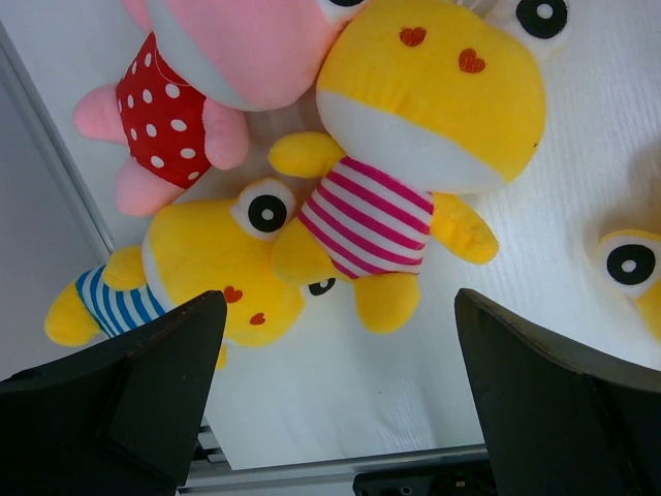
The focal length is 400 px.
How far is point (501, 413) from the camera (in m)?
0.107
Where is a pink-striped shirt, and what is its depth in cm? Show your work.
Position in the image: (370, 221)
Edge pixels: (309, 198), (423, 250)
Span in the image = sqrt((423 - 309)^2 + (250 - 198)^2) = 125 px
Physical span: about 7.4 cm
Distance from the camera = focal length * physical span / span in the image = 400 * 7.4 / 125 = 23.7 cm
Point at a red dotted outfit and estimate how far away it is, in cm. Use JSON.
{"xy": [161, 107], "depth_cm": 23.5}
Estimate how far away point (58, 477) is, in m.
0.067
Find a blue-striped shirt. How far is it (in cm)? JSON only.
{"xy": [120, 312], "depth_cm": 28.2}
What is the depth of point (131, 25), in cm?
28.8
